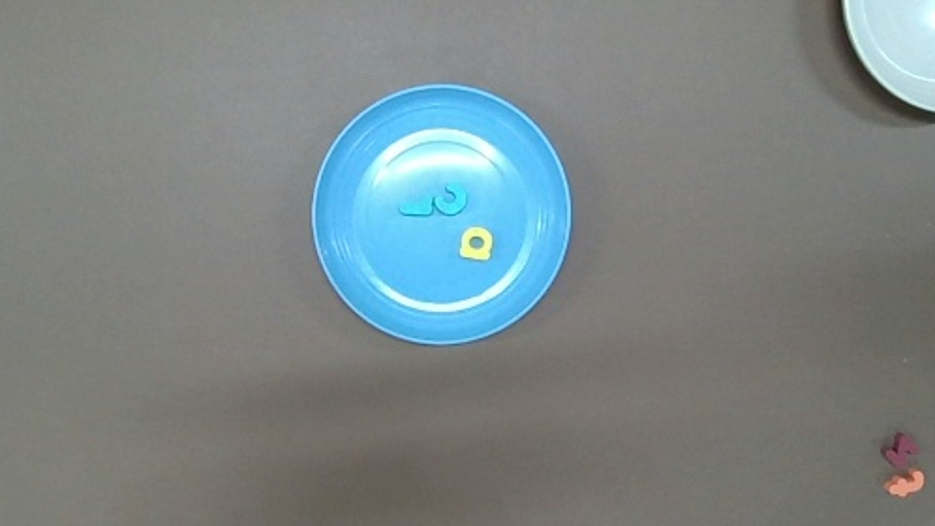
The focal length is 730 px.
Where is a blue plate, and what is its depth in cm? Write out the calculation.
Pixel: (444, 194)
Edge pixels: (442, 85), (442, 342)
Span in the image = 342 - 85 = 257 px
Real span ≈ 19.7 cm
Distance = focal length × real span / span in the image = 730 × 19.7 / 257 = 56.0 cm
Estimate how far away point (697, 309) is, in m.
0.597
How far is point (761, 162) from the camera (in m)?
0.583
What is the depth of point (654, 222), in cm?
58.6
